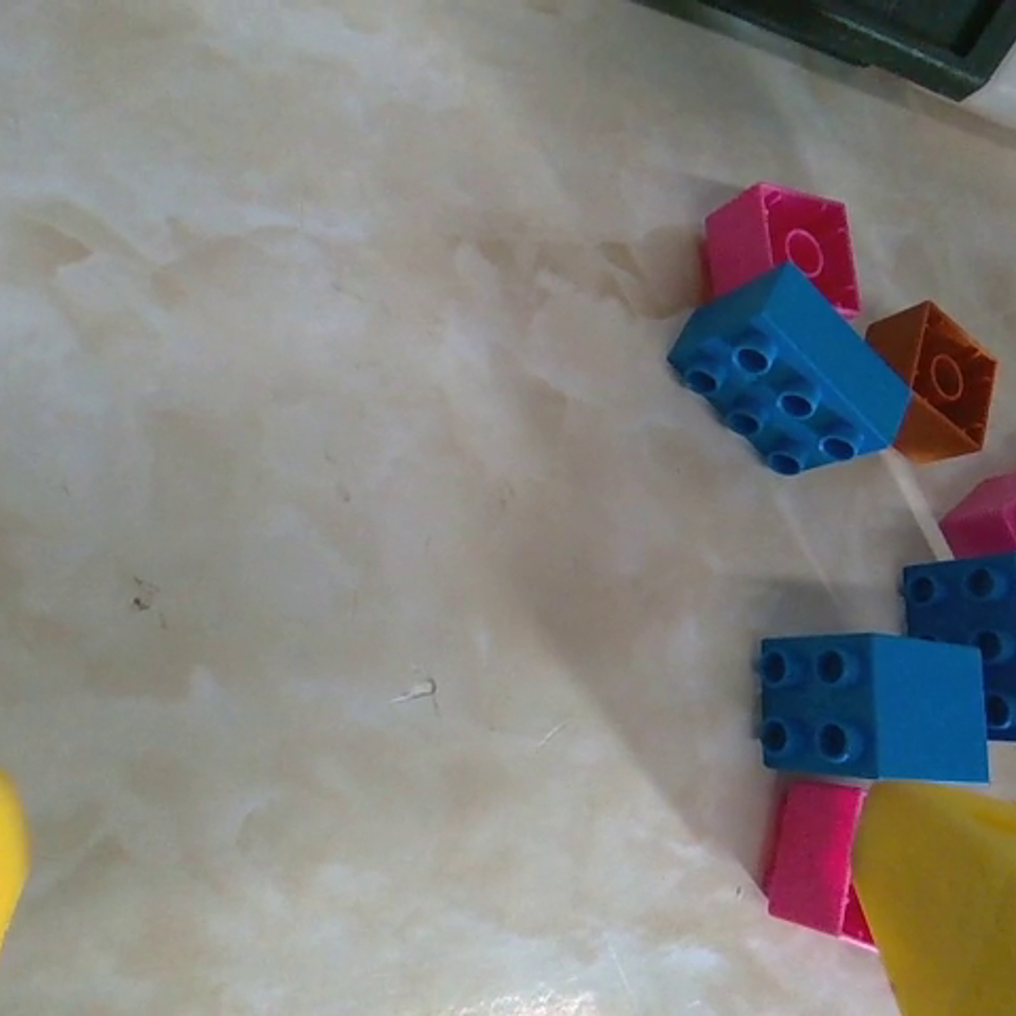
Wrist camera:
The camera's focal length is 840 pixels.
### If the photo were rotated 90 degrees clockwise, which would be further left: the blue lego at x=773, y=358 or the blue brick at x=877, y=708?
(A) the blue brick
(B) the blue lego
A

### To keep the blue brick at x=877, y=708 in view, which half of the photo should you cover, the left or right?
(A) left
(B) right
A

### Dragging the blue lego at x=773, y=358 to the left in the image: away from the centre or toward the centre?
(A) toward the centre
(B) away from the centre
A

